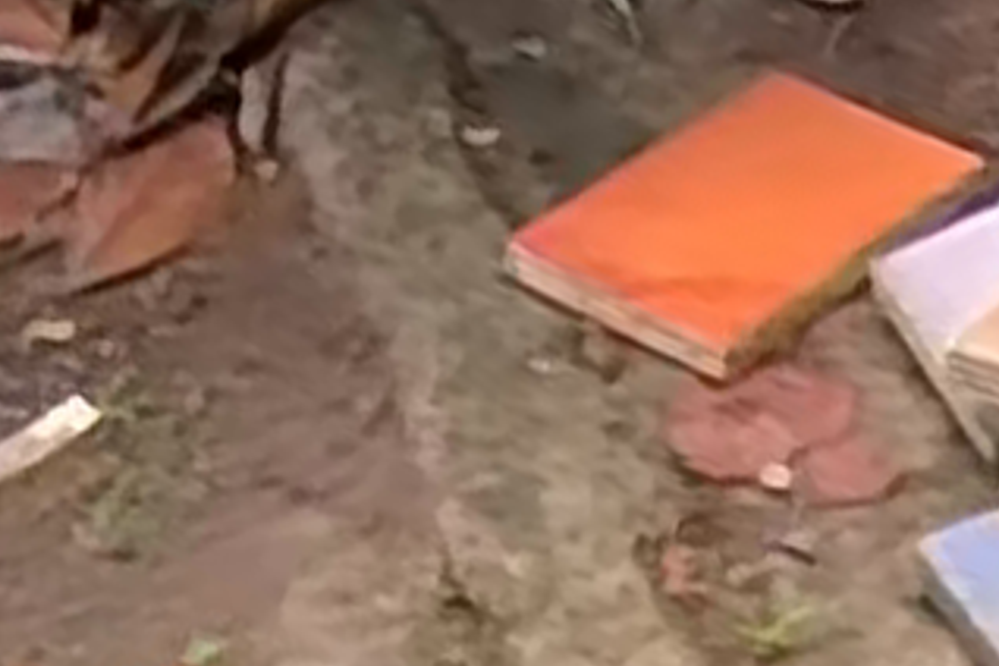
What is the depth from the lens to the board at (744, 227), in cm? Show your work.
Opposite edges: (507, 266), (980, 158)
Real size across the line of sight ~ 19.4 cm
Apparent size = sqrt((980 - 507)**2 + (266 - 158)**2) = 485 px
Focal length ~ 2440 px
Depth = focal length * real size / apparent size = 2440 * 19.4 / 485 = 97.6 cm
